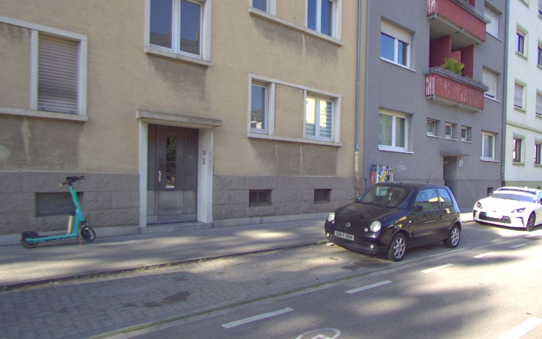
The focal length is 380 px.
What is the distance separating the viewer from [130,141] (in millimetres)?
8307

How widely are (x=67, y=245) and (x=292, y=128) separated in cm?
635

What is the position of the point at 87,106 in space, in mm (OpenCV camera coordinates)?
(-3610, -1199, 7780)

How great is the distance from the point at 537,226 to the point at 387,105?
6.39 m

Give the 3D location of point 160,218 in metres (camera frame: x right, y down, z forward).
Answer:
(-2.58, 1.11, 9.06)

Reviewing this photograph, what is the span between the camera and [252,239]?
26.5 feet

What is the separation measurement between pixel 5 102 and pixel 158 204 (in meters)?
3.43

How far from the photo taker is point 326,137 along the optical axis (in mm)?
12178

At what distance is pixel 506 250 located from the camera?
26.9ft

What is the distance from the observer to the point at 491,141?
20.0m

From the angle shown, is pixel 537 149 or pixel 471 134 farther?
pixel 537 149

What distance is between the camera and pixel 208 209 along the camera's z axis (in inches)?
369

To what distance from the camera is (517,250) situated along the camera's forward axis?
8.05 meters

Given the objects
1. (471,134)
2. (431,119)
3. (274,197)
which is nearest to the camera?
(274,197)

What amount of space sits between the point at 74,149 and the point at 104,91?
1.26 metres

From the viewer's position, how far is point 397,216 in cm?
717

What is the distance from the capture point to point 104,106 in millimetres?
7978

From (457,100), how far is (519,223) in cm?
645

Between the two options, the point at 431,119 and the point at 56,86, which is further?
the point at 431,119

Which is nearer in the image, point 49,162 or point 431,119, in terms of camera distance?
point 49,162

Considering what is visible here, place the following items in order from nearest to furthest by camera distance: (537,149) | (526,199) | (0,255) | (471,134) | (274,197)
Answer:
(0,255)
(274,197)
(526,199)
(471,134)
(537,149)

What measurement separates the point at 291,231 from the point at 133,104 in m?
4.47

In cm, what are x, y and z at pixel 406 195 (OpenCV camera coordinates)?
(323, 59, 892)
